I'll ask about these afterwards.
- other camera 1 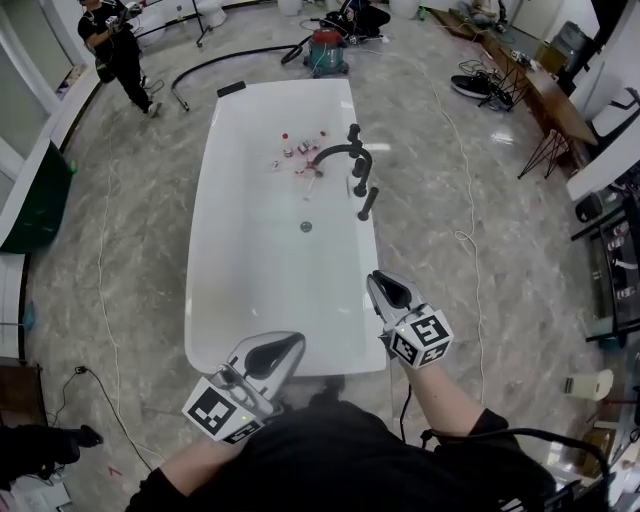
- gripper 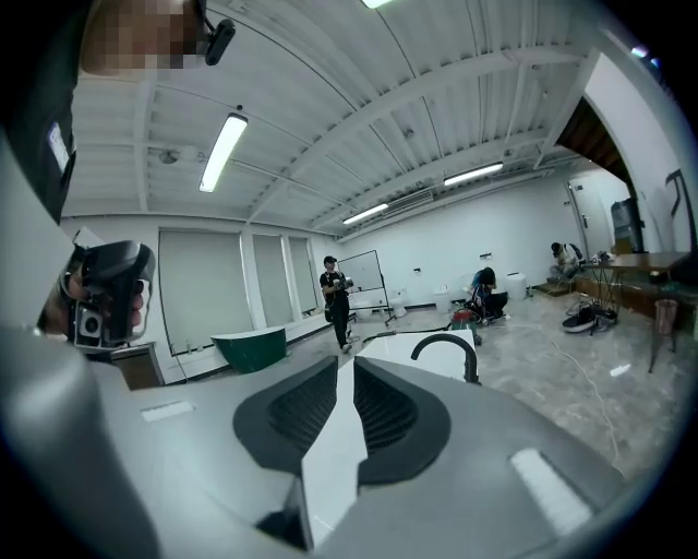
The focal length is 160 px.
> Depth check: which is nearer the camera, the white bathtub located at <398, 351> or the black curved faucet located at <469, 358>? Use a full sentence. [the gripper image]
Of the white bathtub located at <398, 351> and the black curved faucet located at <469, 358>, the lower depth value goes to the black curved faucet.
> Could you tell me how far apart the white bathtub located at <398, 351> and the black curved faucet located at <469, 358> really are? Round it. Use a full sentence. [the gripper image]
In the real scene, the white bathtub located at <398, 351> and the black curved faucet located at <469, 358> are separated by 0.8 m, point to point.
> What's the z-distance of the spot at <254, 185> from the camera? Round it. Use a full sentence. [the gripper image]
Along the camera's viewing axis, the spot at <254, 185> is 2.4 m out.
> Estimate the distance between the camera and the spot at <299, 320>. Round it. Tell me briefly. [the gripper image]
The depth at the spot at <299, 320> is 4.0 m.
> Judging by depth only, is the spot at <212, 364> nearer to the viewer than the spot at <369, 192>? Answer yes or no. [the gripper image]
Yes.
